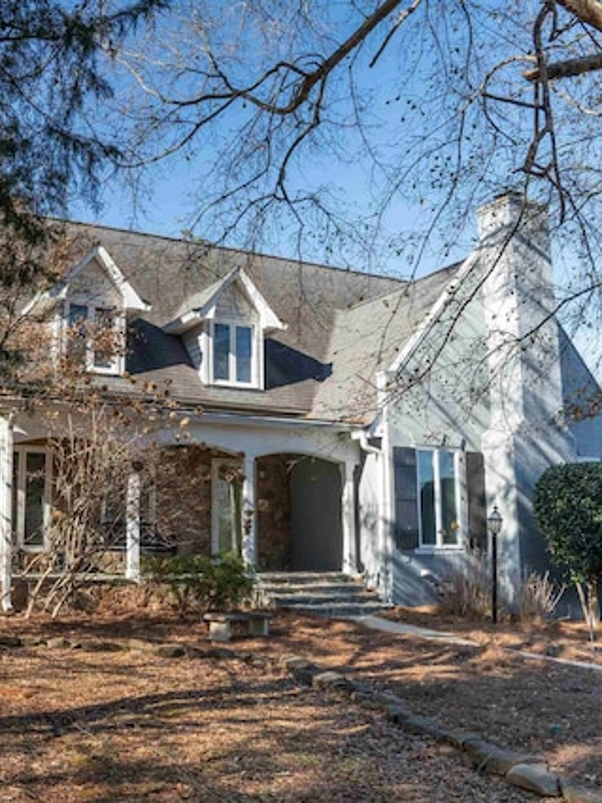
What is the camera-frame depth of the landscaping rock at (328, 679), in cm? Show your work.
Edge pixels: (311, 681), (348, 679)
Real span parallel to the image plane ≈ 29.9 cm
Span in the image = √((348 - 311)² + (681 - 679)²) = 37 px
Focal length ≈ 850 px
Depth = focal length × real span / span in the image = 850 × 29.9 / 37 = 686.9 cm
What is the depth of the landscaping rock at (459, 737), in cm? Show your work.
Edge pixels: (442, 729), (480, 743)
Real span parallel to the image plane ≈ 25.5 cm
Span in the image = √((480 - 442)² + (743 - 729)²) = 40 px
Depth = focal length × real span / span in the image = 850 × 25.5 / 40 = 541.9 cm
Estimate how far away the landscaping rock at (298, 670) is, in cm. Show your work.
Edge pixels: (281, 657), (314, 677)
Real span parallel to the image plane ≈ 33.8 cm
Span in the image = √((314 - 281)² + (677 - 657)²) = 39 px
Depth = focal length × real span / span in the image = 850 × 33.8 / 39 = 736.7 cm
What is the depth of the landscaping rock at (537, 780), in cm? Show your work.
Edge pixels: (507, 772), (561, 791)
Real span parallel to the image plane ≈ 30.8 cm
Span in the image = √((561 - 507)² + (791 - 772)²) = 57 px
Depth = focal length × real span / span in the image = 850 × 30.8 / 57 = 459.3 cm
